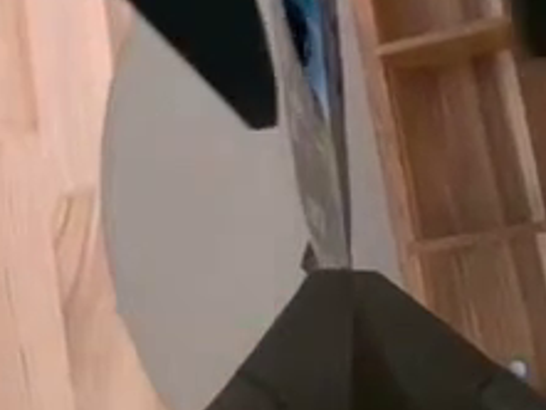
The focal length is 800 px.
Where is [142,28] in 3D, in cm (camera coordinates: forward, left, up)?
(39.1, 6.5, 8.7)

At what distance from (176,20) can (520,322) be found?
0.271 m

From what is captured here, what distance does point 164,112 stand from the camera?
1.264ft

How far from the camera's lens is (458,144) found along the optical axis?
0.337 m

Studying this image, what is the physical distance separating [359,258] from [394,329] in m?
0.268

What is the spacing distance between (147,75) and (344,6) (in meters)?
0.102

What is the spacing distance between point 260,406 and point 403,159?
9.97 inches

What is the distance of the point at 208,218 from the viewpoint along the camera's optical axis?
1.233ft

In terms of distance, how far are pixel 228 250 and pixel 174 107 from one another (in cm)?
7.4

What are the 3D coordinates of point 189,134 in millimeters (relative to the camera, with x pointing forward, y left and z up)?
(381, 40, 34)

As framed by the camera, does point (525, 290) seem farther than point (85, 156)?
No

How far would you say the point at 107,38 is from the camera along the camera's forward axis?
396 millimetres

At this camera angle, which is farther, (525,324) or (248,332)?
(248,332)

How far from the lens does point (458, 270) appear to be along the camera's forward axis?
13.18 inches

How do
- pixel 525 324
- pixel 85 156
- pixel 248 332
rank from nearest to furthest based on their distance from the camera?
pixel 525 324
pixel 248 332
pixel 85 156

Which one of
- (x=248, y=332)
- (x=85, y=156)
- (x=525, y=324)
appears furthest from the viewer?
(x=85, y=156)

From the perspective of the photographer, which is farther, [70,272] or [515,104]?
[70,272]

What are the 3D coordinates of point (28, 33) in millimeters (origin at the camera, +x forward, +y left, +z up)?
(411, 127, 90)

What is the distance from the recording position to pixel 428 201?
338 millimetres

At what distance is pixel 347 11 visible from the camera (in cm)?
35.9

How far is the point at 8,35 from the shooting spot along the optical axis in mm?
415

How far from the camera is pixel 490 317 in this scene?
1.091 ft

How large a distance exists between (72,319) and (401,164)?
0.188 meters
